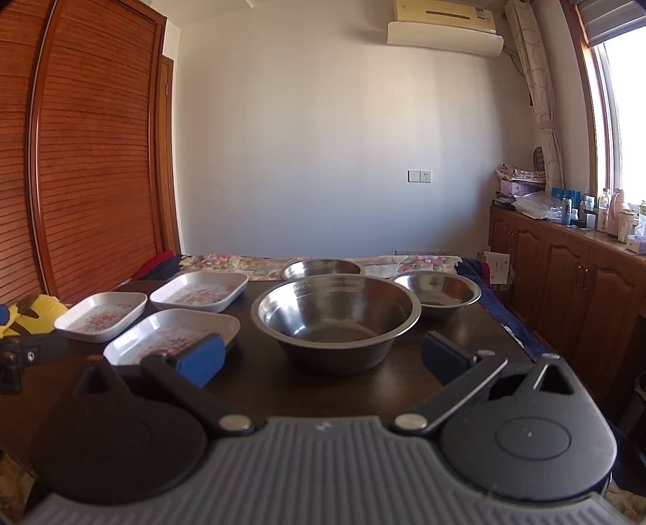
### Could you estimate how far the surface at column 415, row 141 is from the camera? Roughly is fine.
I'd estimate 6 feet.

### Estimate the distance from the camera to the surface at column 462, row 143. Roughly is fine.
About 6 feet from the camera.

### The surface at column 168, row 33 is less than 2 feet from camera, true?
Nope

### Next, the distance between the surface at column 462, row 143 and the surface at column 275, row 55. Roughly is fine.
I'd say 5 feet.

